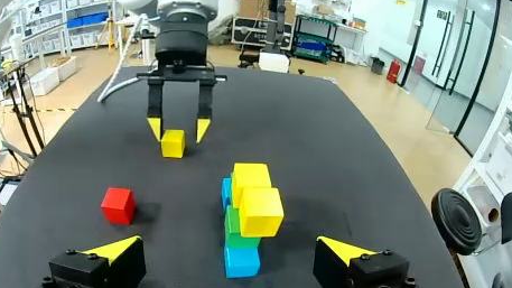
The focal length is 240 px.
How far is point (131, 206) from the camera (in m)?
0.26
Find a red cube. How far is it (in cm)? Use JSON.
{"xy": [117, 205], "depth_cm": 23.3}
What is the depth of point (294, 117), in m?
0.48
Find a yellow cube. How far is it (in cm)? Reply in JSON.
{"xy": [261, 205], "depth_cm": 18.1}
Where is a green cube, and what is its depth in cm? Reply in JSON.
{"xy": [234, 241], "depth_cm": 20.4}
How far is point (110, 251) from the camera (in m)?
0.08
